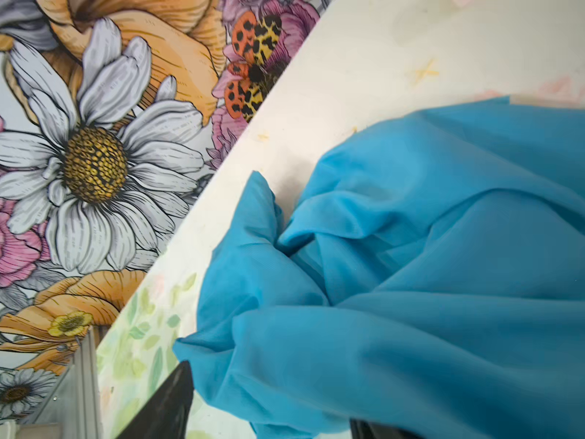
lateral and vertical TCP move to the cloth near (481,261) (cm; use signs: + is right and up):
[9.7, 2.7]
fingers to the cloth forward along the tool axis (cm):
3.0
